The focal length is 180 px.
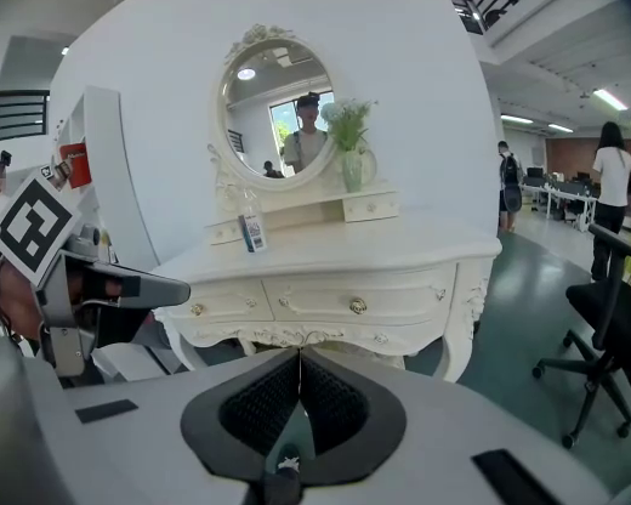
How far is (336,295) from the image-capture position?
1.168 feet

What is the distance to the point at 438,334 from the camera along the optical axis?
1.168 feet

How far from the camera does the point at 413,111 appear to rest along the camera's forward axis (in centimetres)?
51.5

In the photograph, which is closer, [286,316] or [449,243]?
[449,243]

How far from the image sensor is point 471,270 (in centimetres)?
29.6

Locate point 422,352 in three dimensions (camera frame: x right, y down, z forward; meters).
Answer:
(0.583, 0.533, 0.835)

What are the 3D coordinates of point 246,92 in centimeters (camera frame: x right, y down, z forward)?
(-26.2, -63.5, 56.4)

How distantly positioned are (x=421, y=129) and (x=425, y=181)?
189 mm

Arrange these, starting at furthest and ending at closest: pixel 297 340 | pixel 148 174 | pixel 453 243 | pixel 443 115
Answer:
pixel 148 174 → pixel 443 115 → pixel 297 340 → pixel 453 243

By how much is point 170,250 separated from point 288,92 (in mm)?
989

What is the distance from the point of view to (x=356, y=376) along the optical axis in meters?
0.071

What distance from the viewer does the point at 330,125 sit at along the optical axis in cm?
48.0

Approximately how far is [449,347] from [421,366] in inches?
22.43

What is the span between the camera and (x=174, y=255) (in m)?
0.882

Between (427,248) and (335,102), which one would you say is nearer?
(427,248)

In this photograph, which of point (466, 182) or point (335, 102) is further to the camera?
point (466, 182)

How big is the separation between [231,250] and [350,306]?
0.397 metres

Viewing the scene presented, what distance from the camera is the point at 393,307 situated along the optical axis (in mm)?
328

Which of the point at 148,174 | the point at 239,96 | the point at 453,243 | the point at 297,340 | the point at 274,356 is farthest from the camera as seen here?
the point at 148,174

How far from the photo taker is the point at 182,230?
32.06 inches

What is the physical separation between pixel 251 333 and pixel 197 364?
415 mm

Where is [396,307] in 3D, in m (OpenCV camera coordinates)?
(0.155, 0.104, 0.326)

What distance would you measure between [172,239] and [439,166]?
4.240ft
